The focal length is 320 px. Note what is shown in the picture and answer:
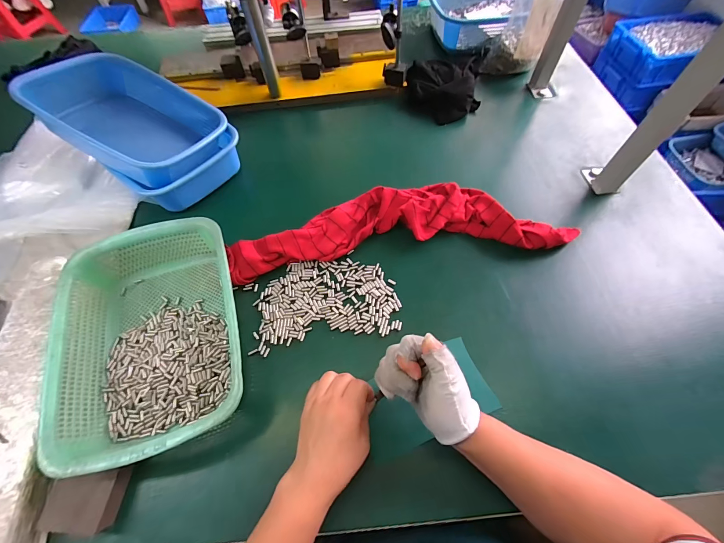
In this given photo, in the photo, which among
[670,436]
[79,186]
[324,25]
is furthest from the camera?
[324,25]

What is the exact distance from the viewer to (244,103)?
701mm

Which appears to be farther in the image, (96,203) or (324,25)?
(324,25)

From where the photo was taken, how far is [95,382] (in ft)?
1.353

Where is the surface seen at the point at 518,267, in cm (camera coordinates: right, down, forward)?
(24.7, -0.7, 50.0)

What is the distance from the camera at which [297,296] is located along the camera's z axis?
491 mm

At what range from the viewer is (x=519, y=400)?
41.2 cm

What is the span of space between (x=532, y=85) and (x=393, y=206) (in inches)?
18.99

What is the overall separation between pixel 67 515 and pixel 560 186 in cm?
83.9

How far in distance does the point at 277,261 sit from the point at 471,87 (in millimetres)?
536

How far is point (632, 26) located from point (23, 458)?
1984 millimetres

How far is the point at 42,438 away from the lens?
1.103 feet

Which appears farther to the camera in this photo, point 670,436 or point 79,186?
point 79,186

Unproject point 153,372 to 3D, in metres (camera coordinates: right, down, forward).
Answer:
(-0.272, 0.131, 0.412)

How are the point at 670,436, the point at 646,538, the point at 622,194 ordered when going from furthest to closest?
the point at 622,194
the point at 670,436
the point at 646,538

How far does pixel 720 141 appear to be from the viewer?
108.9 cm

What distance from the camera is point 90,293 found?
1.474 feet

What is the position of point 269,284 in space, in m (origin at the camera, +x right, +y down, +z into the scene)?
(-0.147, 0.020, 0.504)

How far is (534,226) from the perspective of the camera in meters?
0.496

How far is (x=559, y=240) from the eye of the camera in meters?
0.485

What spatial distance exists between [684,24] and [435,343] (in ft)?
5.451

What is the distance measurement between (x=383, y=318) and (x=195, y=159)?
17.21 inches

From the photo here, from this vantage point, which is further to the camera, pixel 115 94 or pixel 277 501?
pixel 115 94
